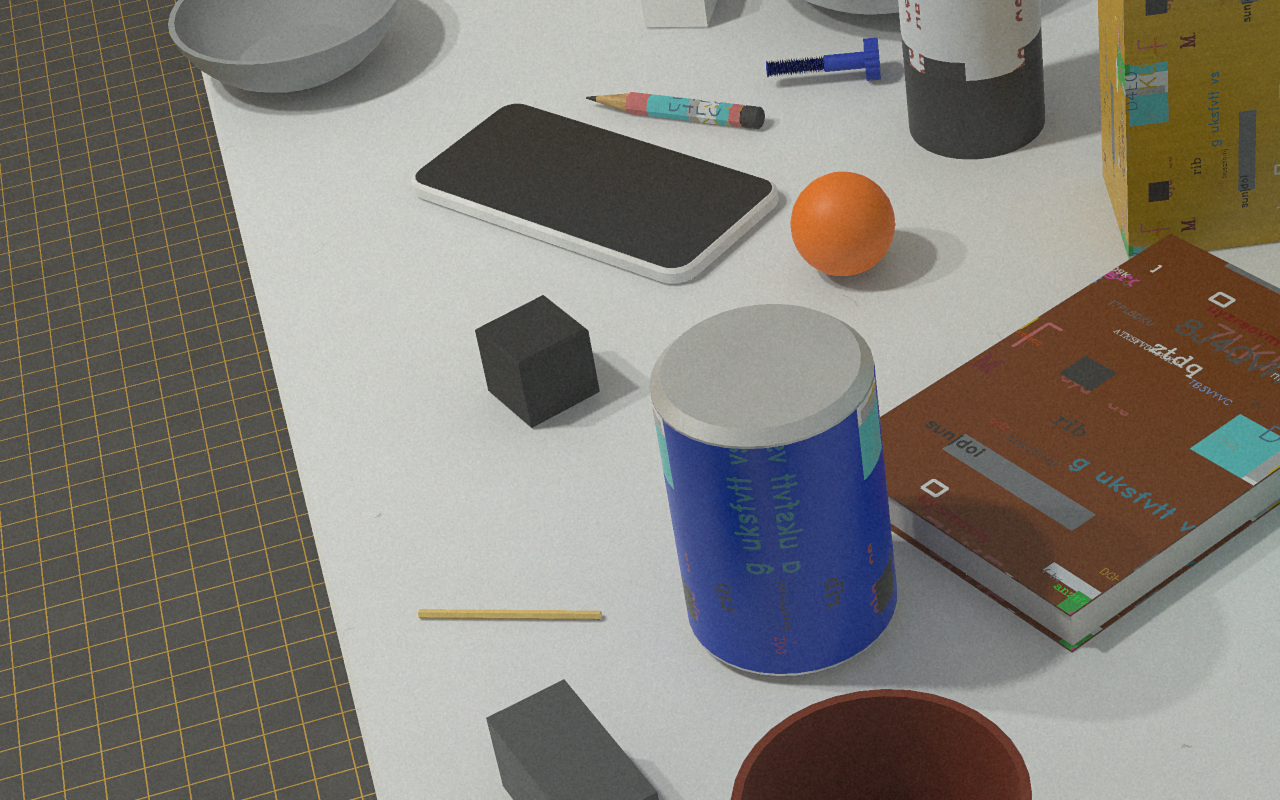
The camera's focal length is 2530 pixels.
Question: How far does the camera sit from the surface at column 390, row 281, in centimeters? Leave out the unit.
Answer: 108.8

Question: How far away does the bowl @ column 277, row 37 sit from the point where this was shot, in centimeters? Leave out the unit.
Answer: 126.2

Question: What distance is the surface at column 658, row 260 from the camera at, in centimeters? Leave out the unit.
Answer: 105.9

